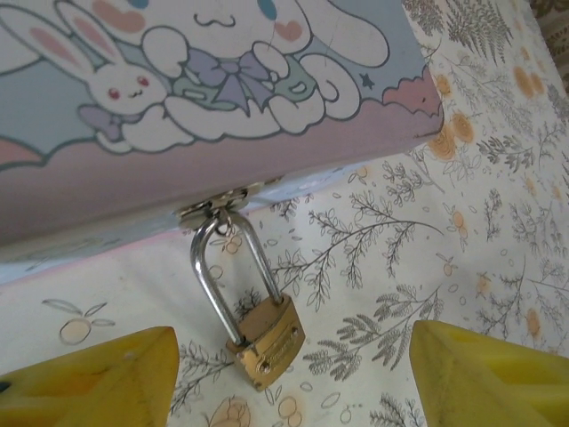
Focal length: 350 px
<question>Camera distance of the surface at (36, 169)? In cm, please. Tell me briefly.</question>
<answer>5 centimeters or so.</answer>
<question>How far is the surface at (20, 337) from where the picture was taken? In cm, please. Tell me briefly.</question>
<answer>Roughly 11 centimeters.</answer>
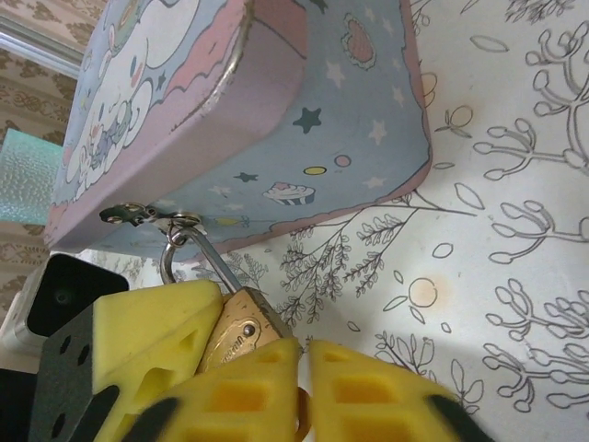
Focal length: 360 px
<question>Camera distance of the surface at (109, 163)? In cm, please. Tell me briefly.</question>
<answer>12 centimeters or so.</answer>
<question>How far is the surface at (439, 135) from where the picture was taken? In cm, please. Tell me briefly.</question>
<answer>Roughly 11 centimeters.</answer>
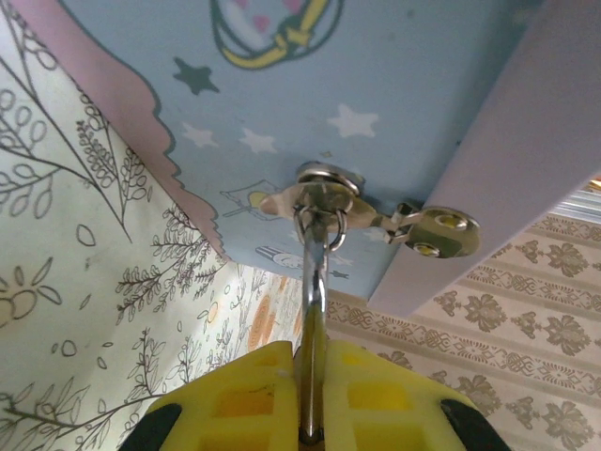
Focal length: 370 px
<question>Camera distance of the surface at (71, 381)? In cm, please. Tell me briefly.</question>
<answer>8 centimeters or so.</answer>
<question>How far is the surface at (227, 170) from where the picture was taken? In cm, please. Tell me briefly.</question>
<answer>Roughly 7 centimeters.</answer>
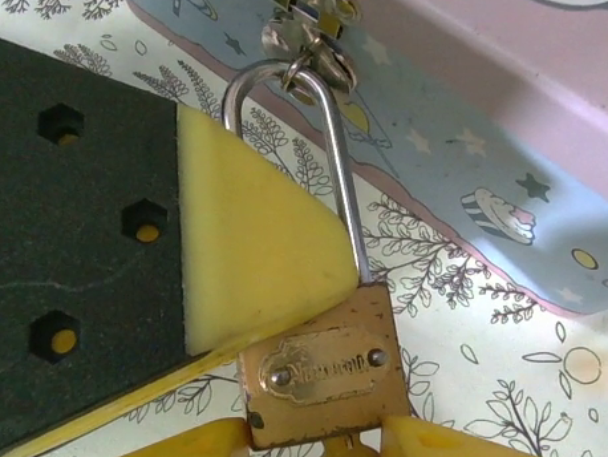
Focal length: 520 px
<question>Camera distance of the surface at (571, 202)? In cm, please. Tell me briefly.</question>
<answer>9 centimeters or so.</answer>
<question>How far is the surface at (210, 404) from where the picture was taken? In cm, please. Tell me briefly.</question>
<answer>Roughly 13 centimeters.</answer>
